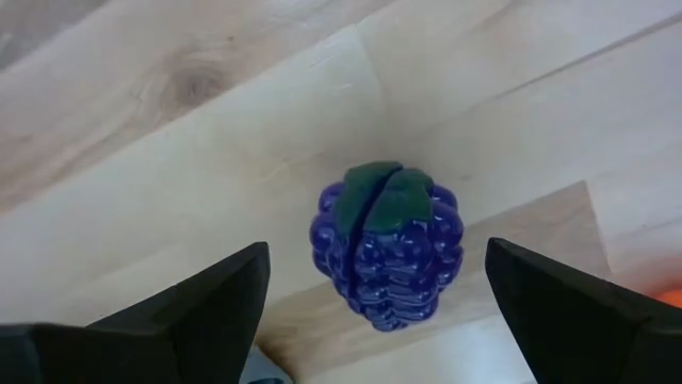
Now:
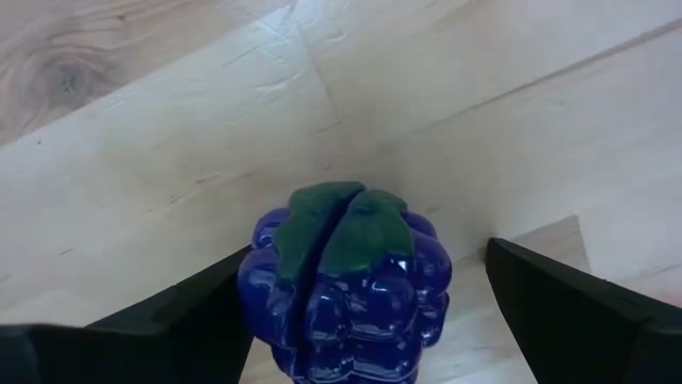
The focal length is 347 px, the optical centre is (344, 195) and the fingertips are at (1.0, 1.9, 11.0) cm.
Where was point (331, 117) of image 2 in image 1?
[384, 110]
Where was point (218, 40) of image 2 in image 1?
[301, 51]
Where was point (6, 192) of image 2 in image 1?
[144, 171]
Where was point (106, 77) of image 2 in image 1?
[218, 83]
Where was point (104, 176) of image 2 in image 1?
[214, 158]
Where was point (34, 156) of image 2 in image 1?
[164, 143]
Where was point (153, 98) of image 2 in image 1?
[252, 98]
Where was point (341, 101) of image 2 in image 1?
[392, 97]
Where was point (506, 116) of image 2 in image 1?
[521, 104]
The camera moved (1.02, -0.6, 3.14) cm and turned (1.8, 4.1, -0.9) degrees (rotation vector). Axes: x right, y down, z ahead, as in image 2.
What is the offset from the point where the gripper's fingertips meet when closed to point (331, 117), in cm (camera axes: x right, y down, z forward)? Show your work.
Same point in image 1: (384, 110)
Lens distortion: small
Without the rotation = (384, 110) rotated by (-1.8, -4.1, 0.9) degrees = (360, 122)
Parallax in x = 360 - 331 = 29 px
Pixels from centre = 360 - 344 = 16 px
Depth = (focal length * move right - pixels from centre * move ahead) / parallax = (347 * 1.02 - 16 * 3.14) / 29 = (353.94 - 50.24) / 29 = 303.7 / 29 = 10.5 cm
Right of the camera = (x - centre x) * depth / focal length = (331 - 344) * 10.5 / 347 = -0.4 cm
Down from the camera = (y - centre y) * depth / focal length = (117 - 195) * 10.5 / 347 = -2.4 cm
From the fingertips = (right, down, depth) - fingertips = (-0.4, -2.4, 10.5) - (1.0, 1.9, 11.0) = (-1.4, -4.3, -0.5) cm
Between the fingers? no
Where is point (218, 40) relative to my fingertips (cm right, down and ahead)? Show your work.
Same point in image 1: (301, 51)
Lens distortion: small
Without the rotation = (301, 51) rotated by (-1.8, -4.1, 0.9) degrees = (278, 61)
Parallax in x = 278 - 218 = 60 px
Pixels from centre = 278 - 344 = -66 px
Depth = (focal length * move right - pixels from centre * move ahead) / parallax = (347 * 1.02 - (-66) * 3.14) / 60 = (353.94 - (-207.24)) / 60 = 561.18 / 60 = 9.4 cm
Right of the camera = (x - centre x) * depth / focal length = (218 - 344) * 9.4 / 347 = -3.4 cm
Down from the camera = (y - centre y) * depth / focal length = (40 - 195) * 9.4 / 347 = -4.2 cm
From the fingertips = (right, down, depth) - fingertips = (-3.4, -4.2, 9.4) - (1.0, 1.9, 11.0) = (-4.4, -6.1, -1.6) cm
Between the fingers? no
